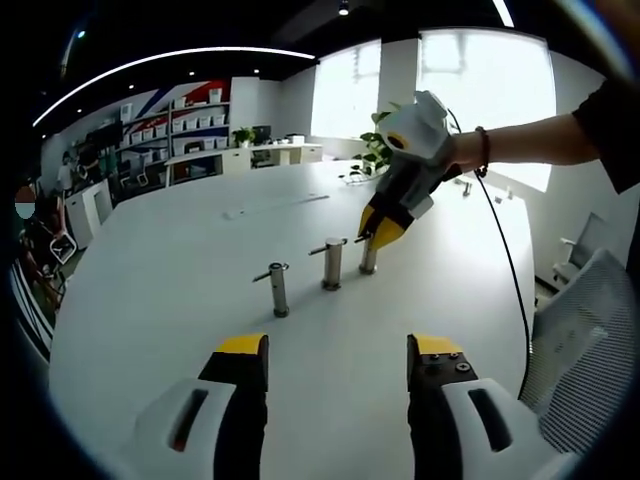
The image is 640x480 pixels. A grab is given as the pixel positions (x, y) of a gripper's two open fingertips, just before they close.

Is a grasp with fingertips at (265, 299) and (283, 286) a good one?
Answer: No

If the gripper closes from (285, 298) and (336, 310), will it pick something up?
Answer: No

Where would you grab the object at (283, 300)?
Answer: [[268, 281], [289, 301]]

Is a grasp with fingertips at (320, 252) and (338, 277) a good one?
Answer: Yes

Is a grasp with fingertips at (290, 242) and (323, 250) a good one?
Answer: No

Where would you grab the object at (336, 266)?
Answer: [[312, 260], [350, 271]]

